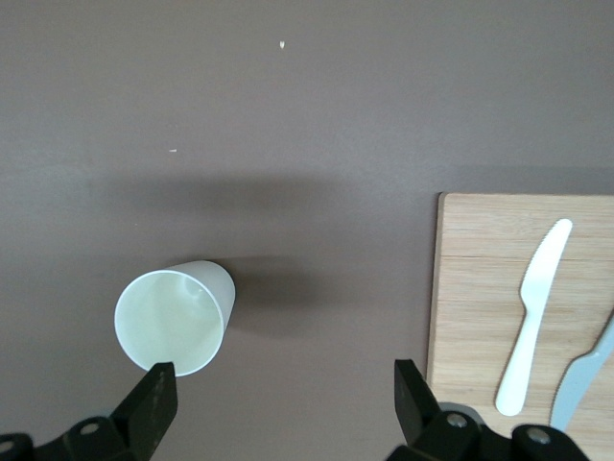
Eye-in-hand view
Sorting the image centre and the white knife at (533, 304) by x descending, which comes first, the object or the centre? the object
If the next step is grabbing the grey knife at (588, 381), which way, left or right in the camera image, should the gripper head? right
